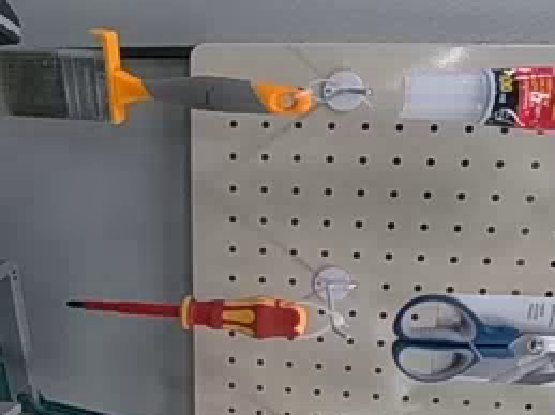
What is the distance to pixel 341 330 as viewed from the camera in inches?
17.48

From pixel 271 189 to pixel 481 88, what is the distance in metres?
0.190

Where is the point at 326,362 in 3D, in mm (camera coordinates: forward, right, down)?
(452, 48, 153)

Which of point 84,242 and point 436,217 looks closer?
point 436,217

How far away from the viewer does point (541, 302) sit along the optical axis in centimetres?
33.8

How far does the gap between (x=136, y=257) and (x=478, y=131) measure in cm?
34.6

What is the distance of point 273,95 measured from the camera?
0.318m

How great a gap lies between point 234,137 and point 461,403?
1.101 ft

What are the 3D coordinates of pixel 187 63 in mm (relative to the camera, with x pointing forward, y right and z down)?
(434, -84, -134)

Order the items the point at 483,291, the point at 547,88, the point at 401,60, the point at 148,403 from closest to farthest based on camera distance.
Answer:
the point at 547,88
the point at 401,60
the point at 483,291
the point at 148,403

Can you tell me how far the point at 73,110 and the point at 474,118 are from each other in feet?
0.923

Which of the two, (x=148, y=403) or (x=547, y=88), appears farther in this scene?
(x=148, y=403)

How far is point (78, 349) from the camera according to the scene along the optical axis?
0.505 meters

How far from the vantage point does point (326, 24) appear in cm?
44.6

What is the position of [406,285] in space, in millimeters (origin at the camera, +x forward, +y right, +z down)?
(433, 118, 73)

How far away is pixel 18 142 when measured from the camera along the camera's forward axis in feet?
1.513

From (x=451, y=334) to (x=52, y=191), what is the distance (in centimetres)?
39.7

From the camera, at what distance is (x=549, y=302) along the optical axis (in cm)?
33.8

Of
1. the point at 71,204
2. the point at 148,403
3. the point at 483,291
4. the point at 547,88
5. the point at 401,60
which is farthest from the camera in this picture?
the point at 148,403

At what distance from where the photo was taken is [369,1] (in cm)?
44.2

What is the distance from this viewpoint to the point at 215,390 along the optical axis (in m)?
0.466

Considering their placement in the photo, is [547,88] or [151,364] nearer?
[547,88]

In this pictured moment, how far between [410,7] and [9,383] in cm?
47.7
